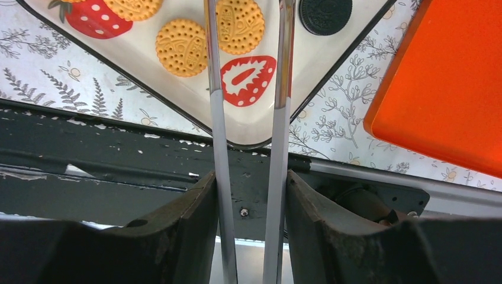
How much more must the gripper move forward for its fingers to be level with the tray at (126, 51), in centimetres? Around 12.6 centimetres to go.
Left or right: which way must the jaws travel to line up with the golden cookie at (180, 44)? It's left for the golden cookie at (180, 44).
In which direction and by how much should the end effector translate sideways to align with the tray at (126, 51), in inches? Approximately 4.4 inches left.
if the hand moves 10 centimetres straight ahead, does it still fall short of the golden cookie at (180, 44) yes
